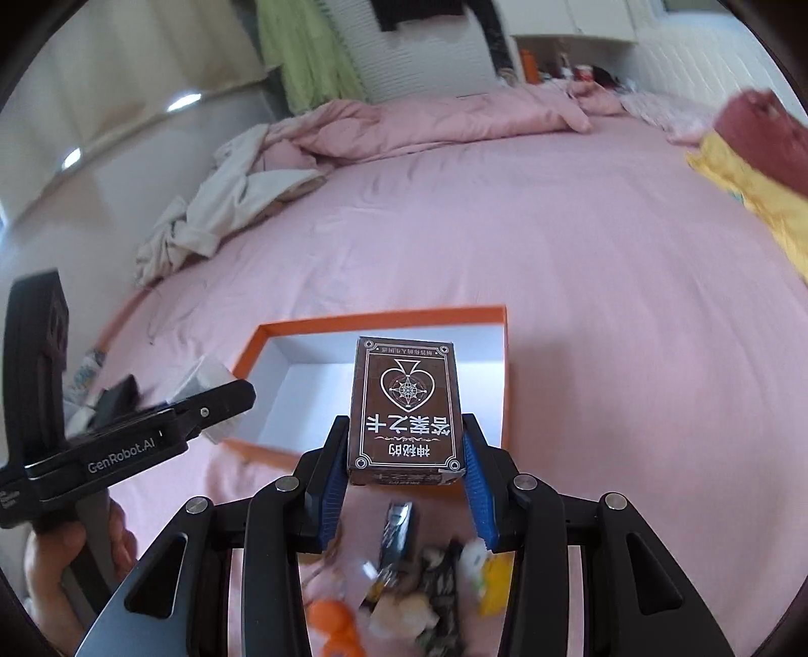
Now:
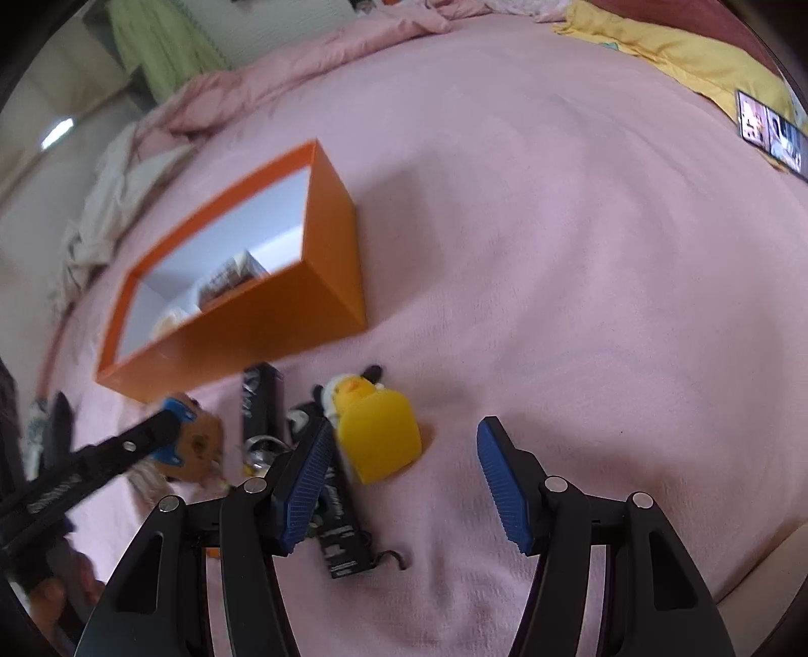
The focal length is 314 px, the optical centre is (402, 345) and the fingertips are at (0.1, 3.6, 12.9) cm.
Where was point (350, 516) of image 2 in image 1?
[455, 631]
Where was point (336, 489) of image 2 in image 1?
[454, 615]
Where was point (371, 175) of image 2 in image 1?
[529, 334]
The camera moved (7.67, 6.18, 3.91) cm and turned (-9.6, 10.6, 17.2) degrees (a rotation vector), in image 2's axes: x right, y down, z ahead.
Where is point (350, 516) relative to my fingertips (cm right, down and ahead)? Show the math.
Same point in image 1: (455, 631)
Lens distortion: too large to triangulate
Depth ≈ 12.0 cm
Right of the camera ≈ -2.3 cm
Down from the camera ≈ 7.4 cm
Offset = (right, down, depth) - fingertips = (-2.3, 7.4, 12.0) - (0.1, 3.6, 12.9) = (-2.4, 3.8, -0.9) cm
Between the fingers? no
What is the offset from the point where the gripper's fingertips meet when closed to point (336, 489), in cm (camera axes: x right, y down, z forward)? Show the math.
Same point in image 1: (454, 615)
Lens distortion: too large to triangulate
Depth ≈ 12.7 cm
Right of the camera ≈ -2.9 cm
Down from the camera ≈ 6.4 cm
Offset = (right, down, depth) - fingertips = (-2.9, 6.4, 12.7) - (0.1, 3.6, 12.9) = (-3.0, 2.8, -0.2) cm
Between the fingers? no
